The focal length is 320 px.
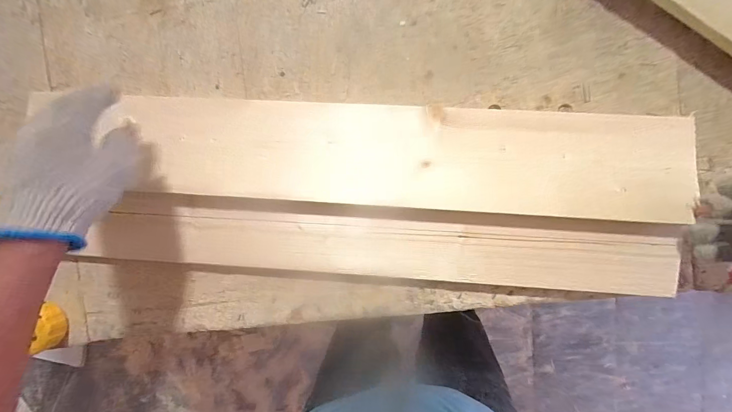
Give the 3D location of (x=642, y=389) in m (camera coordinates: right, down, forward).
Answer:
(0.948, 0.628, 1.092)

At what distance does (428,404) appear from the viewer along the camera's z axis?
1.437 ft

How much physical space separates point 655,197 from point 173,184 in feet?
1.866

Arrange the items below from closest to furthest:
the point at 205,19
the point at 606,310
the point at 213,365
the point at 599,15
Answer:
the point at 599,15, the point at 205,19, the point at 606,310, the point at 213,365

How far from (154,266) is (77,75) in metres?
0.278

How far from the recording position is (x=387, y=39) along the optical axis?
40.3cm

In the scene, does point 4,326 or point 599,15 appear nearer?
point 4,326

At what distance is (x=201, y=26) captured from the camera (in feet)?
1.371

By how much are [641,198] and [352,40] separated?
0.390 meters

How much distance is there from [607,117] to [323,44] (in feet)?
1.140

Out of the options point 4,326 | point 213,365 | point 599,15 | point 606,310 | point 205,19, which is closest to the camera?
point 4,326

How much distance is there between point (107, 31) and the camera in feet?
1.392

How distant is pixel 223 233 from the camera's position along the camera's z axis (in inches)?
16.41

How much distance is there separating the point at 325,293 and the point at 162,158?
26.9 centimetres

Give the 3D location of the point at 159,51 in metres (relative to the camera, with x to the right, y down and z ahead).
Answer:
(-0.273, -0.204, 0.421)

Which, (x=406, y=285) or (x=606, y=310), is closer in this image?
(x=406, y=285)

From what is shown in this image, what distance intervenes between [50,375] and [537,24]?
2114mm

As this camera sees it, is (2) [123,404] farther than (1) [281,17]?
Yes

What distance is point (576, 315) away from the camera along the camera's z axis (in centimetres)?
116.9

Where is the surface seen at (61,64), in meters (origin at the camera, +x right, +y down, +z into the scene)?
(-0.413, -0.192, 0.431)

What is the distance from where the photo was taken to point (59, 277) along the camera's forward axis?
426mm

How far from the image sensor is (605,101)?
38.5cm

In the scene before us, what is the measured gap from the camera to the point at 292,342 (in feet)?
4.467
